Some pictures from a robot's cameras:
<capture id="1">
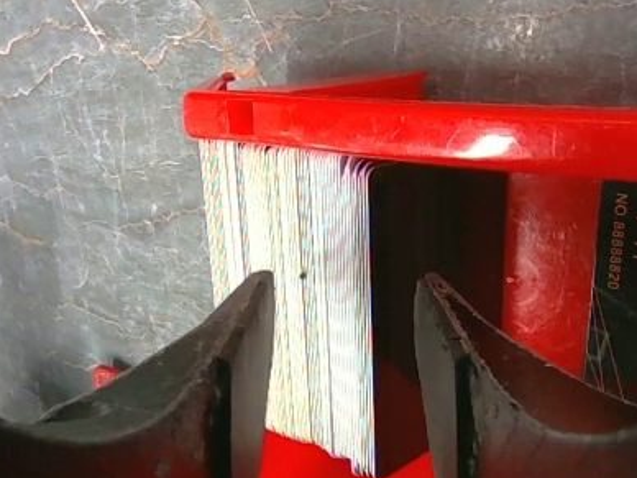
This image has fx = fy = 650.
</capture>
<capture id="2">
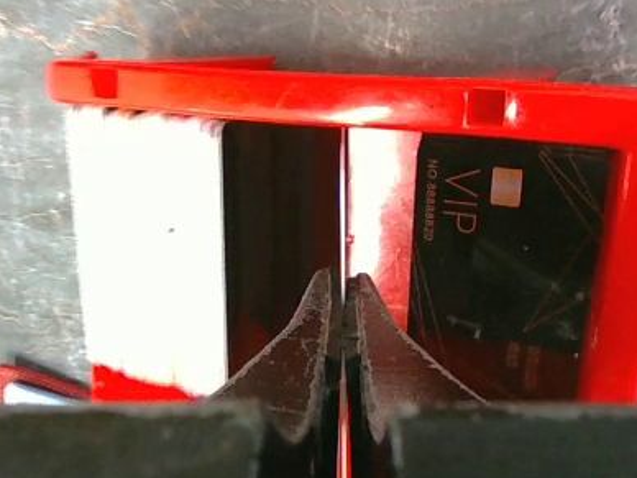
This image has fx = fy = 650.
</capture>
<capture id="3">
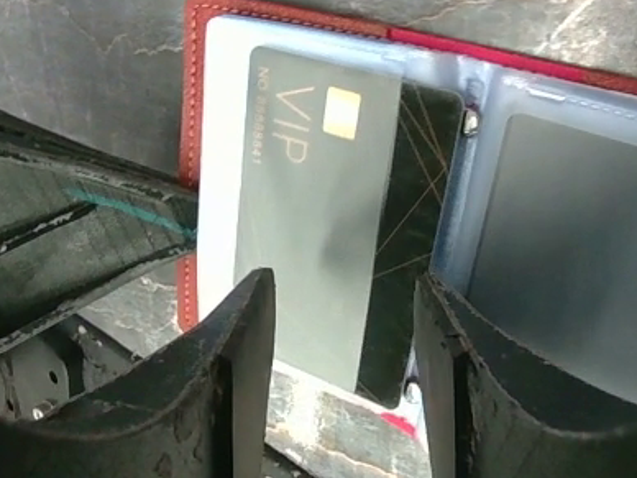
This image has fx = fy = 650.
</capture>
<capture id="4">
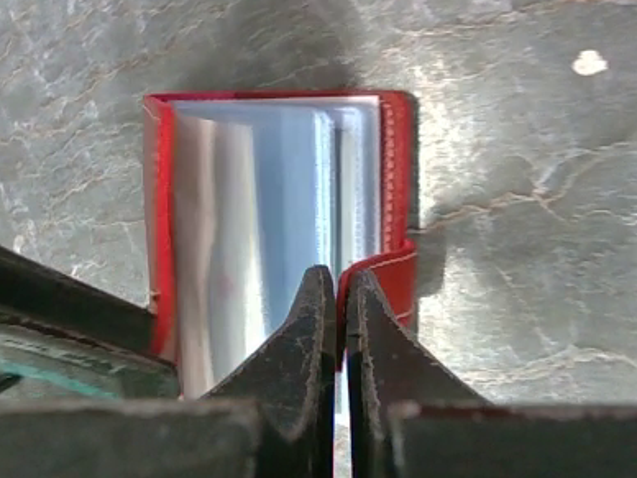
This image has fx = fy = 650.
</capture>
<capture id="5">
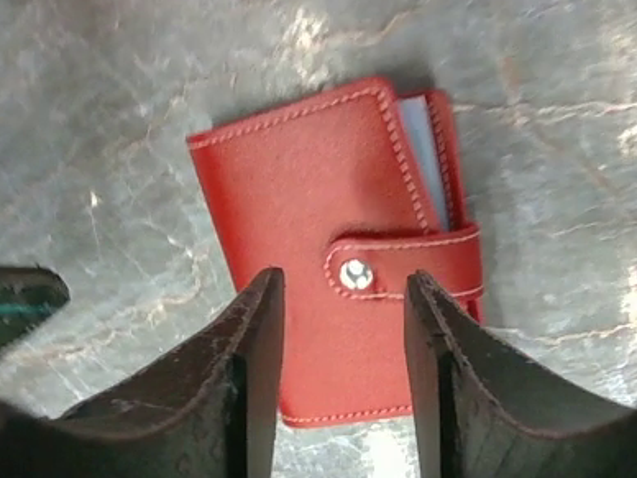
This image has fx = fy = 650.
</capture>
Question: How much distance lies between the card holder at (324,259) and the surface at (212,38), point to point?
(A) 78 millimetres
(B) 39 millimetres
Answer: A

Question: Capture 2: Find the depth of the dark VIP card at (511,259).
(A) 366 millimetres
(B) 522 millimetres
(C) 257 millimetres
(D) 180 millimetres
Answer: D

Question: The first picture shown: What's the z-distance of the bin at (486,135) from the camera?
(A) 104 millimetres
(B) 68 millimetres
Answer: A

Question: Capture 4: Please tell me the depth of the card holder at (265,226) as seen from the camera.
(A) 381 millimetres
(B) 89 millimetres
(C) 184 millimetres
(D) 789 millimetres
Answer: C

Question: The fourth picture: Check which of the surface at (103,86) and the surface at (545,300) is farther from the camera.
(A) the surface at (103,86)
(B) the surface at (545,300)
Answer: A

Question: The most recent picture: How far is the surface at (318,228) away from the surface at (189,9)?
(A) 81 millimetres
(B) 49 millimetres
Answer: A

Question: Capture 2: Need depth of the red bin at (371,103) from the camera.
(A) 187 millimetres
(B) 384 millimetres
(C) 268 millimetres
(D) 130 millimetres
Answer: D

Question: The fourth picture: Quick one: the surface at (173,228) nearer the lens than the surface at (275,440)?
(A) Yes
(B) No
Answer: B

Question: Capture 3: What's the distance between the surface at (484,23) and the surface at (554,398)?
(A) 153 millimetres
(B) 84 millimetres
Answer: B

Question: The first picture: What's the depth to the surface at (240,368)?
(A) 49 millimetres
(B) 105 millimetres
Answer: B

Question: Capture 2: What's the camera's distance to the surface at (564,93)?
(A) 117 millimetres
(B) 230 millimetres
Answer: A

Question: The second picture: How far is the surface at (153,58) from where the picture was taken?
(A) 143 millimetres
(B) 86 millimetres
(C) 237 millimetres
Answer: C

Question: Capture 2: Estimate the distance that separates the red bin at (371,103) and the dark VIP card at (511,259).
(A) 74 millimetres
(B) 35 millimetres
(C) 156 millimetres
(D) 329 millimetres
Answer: A

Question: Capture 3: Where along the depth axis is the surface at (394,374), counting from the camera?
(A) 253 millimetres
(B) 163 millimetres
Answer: B

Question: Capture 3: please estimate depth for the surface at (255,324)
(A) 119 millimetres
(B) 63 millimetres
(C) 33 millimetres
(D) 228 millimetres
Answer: A

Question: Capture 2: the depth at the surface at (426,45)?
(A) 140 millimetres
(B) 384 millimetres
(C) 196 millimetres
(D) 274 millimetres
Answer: C

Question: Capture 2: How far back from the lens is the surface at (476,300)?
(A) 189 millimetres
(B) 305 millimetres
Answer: A

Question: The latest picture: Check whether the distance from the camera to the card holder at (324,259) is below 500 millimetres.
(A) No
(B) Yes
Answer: B

